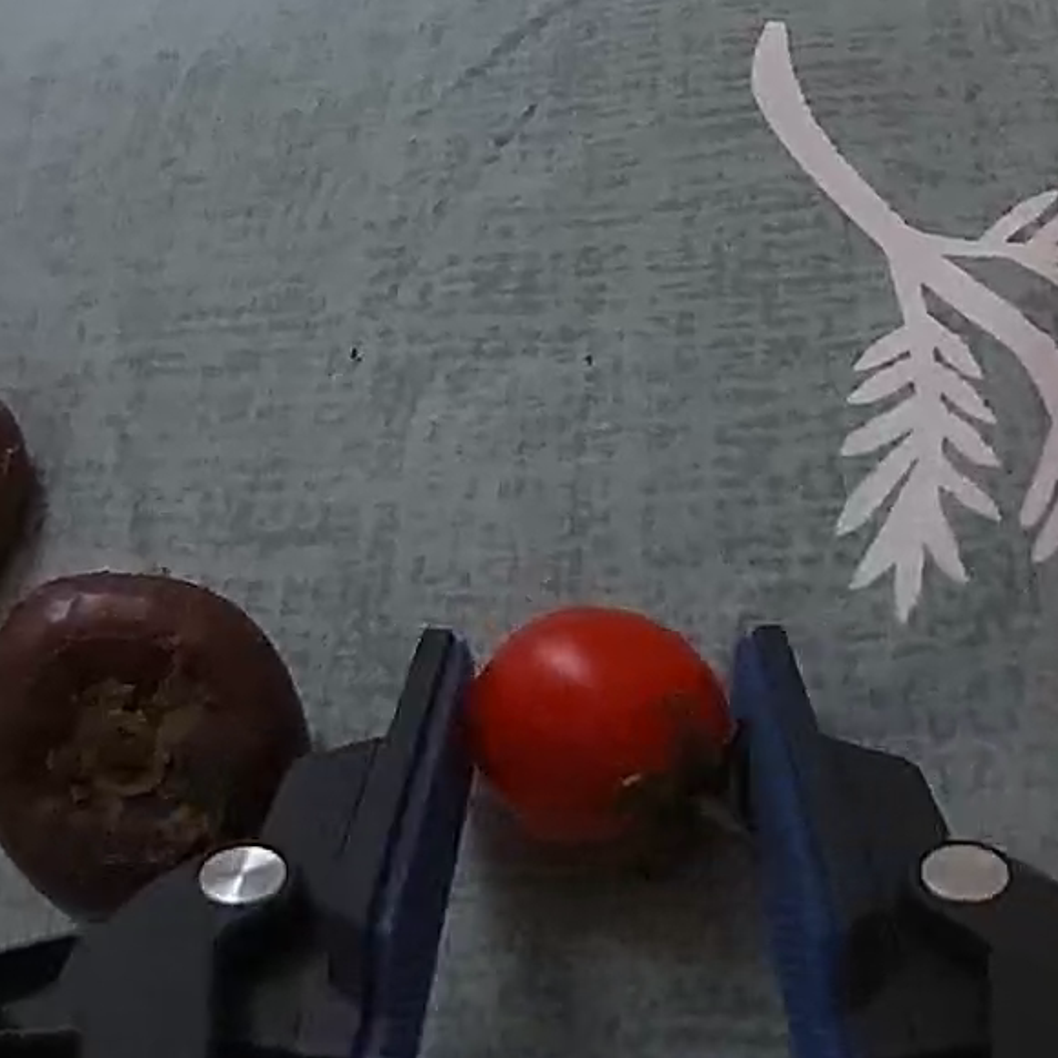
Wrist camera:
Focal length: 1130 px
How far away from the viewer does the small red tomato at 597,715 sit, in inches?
4.3 inches
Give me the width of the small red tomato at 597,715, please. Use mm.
25 millimeters
